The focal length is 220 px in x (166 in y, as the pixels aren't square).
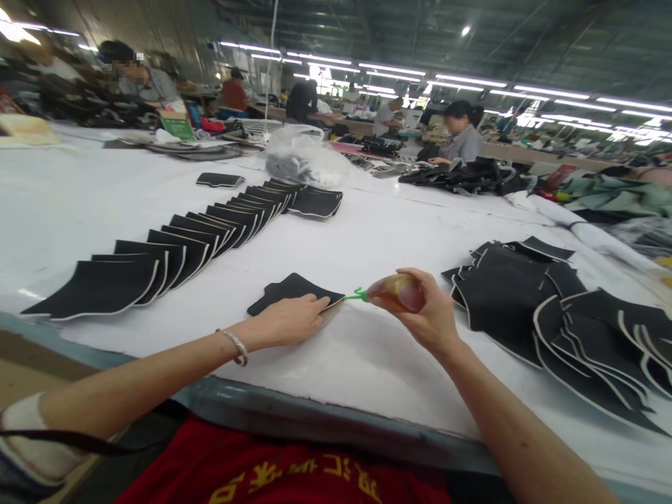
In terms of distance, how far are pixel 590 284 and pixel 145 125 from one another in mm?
2255

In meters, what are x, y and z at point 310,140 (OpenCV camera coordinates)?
(-0.088, -0.519, 0.775)

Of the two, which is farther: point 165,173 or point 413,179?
point 413,179

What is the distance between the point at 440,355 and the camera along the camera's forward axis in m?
0.25

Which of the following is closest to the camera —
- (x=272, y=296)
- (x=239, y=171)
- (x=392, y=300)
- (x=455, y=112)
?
(x=392, y=300)

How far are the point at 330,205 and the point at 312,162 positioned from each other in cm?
29.6

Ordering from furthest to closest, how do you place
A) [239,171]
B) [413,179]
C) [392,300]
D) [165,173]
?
[413,179] → [239,171] → [165,173] → [392,300]

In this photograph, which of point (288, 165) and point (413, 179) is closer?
point (288, 165)

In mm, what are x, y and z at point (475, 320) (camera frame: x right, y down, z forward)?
(252, 164, 383)

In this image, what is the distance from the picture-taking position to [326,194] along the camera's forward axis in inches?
27.83

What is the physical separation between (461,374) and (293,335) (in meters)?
0.20

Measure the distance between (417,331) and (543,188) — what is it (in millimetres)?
1649

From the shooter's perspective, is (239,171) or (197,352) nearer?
(197,352)

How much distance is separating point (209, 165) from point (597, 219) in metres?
1.89

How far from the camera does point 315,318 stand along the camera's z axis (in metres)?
0.29

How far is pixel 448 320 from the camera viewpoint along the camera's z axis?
0.26 meters

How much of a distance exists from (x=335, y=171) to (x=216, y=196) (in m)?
0.45

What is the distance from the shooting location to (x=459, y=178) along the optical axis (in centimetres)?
108.6

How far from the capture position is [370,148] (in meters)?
1.68

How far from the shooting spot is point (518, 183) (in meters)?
1.18

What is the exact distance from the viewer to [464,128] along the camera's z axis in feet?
5.29

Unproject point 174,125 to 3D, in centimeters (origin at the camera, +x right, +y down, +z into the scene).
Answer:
(-85.9, -89.1, 119.6)

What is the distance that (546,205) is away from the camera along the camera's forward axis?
998mm
